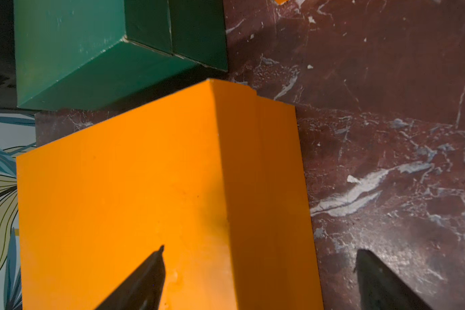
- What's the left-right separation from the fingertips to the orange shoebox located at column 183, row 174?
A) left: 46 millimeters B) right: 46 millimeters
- A
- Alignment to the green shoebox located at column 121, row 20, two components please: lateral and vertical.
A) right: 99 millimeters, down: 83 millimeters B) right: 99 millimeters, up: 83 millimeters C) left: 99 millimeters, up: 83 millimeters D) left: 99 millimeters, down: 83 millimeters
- C
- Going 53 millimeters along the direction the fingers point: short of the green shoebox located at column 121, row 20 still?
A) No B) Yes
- B
